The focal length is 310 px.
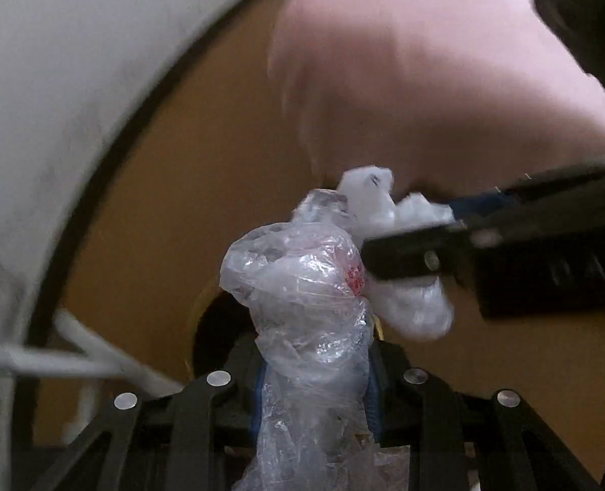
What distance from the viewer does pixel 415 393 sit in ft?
0.22

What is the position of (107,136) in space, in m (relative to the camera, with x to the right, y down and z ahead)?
(-0.504, -0.280, 0.656)

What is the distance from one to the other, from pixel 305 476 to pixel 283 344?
42 millimetres

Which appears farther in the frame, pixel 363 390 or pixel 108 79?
pixel 108 79

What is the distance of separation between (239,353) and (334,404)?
0.03 metres

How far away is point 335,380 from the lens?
0.270ft

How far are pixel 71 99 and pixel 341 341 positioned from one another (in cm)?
74.9

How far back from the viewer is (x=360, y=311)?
93 millimetres

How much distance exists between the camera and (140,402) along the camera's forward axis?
0.07 m

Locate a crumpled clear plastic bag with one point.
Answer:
(312, 319)

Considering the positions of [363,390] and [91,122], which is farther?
[91,122]

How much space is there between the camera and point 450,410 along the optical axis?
60mm

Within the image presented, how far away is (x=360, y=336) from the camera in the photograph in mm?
90

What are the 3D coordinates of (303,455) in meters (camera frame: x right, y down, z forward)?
(0.000, 0.061, 0.076)

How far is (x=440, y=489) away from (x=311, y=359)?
0.05 metres

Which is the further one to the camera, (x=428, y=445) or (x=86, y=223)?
(x=86, y=223)

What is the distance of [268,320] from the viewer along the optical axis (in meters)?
0.09

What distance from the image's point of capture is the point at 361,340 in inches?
3.52
